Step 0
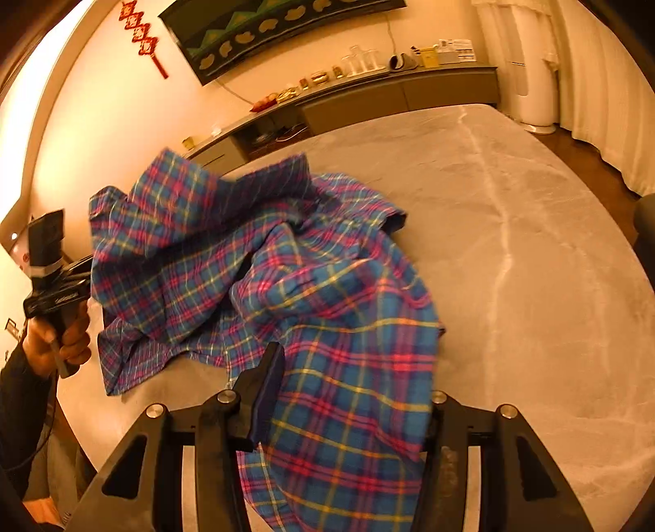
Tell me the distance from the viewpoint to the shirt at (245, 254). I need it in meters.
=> Approximately 0.176 m
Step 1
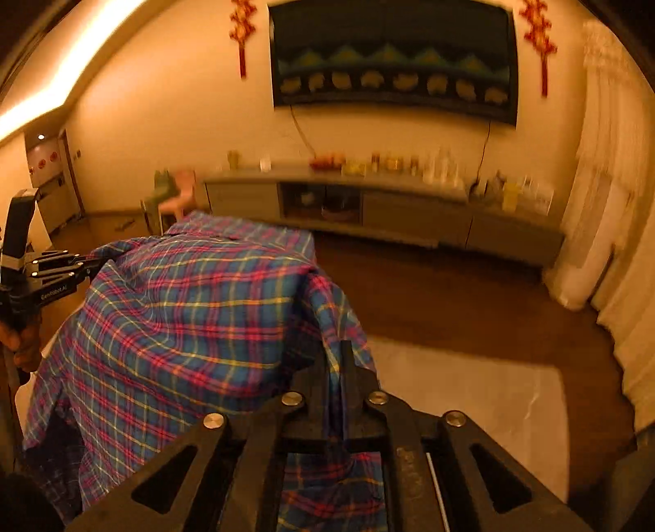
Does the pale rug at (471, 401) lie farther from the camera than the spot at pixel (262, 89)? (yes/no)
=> No
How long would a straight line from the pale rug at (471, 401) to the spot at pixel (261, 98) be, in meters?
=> Approximately 1.897 m
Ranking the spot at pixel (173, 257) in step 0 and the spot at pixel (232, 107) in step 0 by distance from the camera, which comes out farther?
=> The spot at pixel (232, 107) in step 0
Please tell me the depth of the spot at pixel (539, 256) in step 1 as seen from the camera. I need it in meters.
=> Approximately 1.091 m
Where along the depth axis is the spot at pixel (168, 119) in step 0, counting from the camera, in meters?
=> Approximately 1.460 m
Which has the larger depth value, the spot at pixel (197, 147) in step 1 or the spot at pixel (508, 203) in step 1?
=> The spot at pixel (197, 147) in step 1
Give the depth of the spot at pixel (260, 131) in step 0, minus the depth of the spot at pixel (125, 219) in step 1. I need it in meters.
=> -1.182 m
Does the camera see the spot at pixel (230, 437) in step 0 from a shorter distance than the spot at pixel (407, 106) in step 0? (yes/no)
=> Yes
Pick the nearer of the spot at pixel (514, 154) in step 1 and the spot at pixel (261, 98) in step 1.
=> The spot at pixel (514, 154) in step 1
